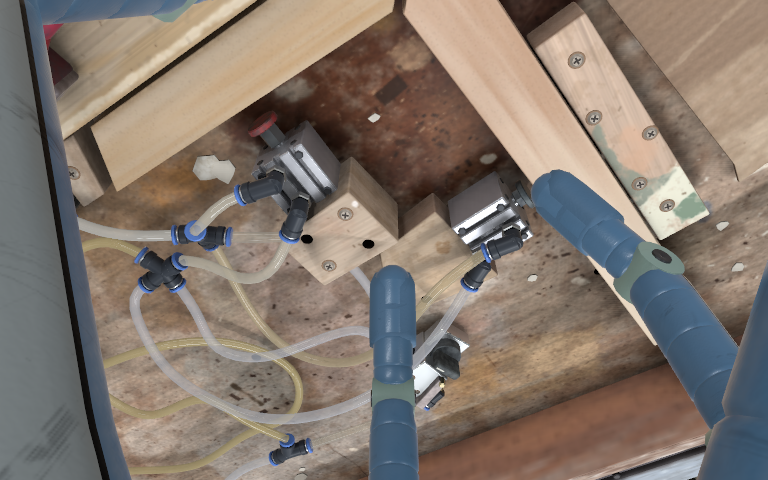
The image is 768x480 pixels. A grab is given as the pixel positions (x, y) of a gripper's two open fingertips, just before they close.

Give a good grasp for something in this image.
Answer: [[130, 238], [206, 270]]

